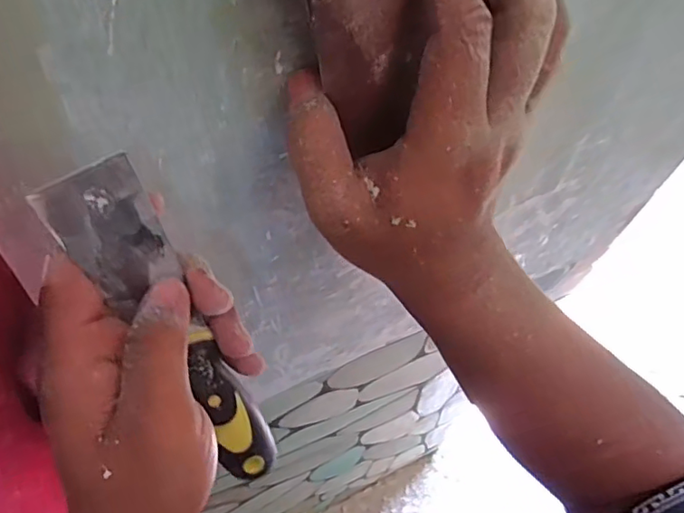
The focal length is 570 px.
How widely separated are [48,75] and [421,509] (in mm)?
1438

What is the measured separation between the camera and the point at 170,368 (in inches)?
7.90

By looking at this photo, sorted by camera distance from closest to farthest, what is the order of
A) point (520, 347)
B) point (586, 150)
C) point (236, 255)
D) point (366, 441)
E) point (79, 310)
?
point (79, 310) → point (520, 347) → point (236, 255) → point (586, 150) → point (366, 441)

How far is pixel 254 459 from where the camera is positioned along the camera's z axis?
0.30m

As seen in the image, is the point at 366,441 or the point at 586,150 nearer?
the point at 586,150

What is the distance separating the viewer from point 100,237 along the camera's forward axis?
0.685ft

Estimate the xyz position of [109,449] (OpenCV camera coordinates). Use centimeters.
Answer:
(-8.0, 6.7, 18.9)

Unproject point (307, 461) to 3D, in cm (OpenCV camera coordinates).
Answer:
(-5.8, 32.9, 90.8)

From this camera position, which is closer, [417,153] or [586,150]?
[417,153]

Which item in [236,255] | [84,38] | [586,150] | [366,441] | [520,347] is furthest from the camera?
[366,441]

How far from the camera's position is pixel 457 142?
214 millimetres

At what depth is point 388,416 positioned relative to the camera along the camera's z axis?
0.89m

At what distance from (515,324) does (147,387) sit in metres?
0.18

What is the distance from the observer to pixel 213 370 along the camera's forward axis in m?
0.26

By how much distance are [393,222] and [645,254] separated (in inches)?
69.67

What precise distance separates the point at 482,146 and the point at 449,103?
0.93 inches

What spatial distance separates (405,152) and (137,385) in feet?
0.43

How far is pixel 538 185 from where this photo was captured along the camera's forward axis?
472 millimetres

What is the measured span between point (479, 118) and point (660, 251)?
1748 millimetres

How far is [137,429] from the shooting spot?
18.7 centimetres

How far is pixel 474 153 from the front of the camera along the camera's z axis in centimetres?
22.0

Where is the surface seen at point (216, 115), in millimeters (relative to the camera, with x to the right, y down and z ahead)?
(-54, -60, 236)

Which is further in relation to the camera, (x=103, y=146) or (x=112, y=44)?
(x=103, y=146)
